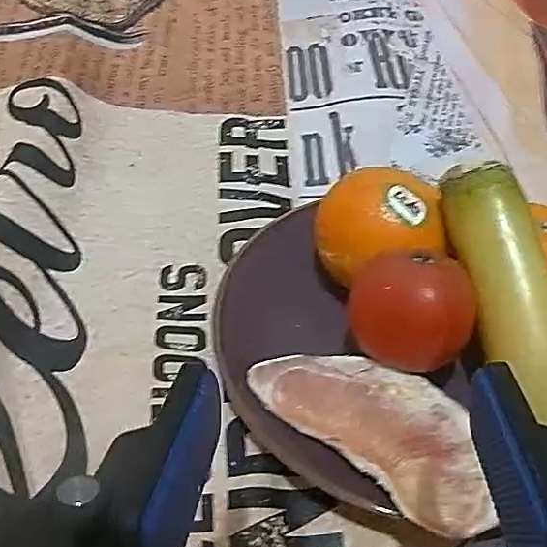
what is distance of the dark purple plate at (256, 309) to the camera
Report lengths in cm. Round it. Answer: ~25 cm
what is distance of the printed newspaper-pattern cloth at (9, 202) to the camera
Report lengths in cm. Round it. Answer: ~26 cm
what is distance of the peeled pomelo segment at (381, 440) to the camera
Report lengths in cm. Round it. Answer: ~20 cm
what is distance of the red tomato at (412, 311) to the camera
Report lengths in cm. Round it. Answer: ~21 cm
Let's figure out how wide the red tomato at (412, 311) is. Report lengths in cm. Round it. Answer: ~5 cm
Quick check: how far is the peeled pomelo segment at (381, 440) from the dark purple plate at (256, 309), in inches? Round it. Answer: ~3 in
